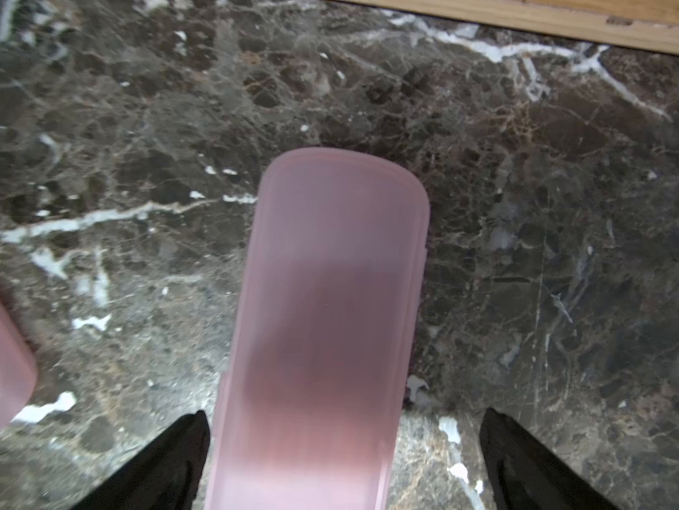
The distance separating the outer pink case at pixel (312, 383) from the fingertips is 0.042 metres.
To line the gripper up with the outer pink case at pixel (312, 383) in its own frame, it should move 0.014 metres left and 0.021 metres down.
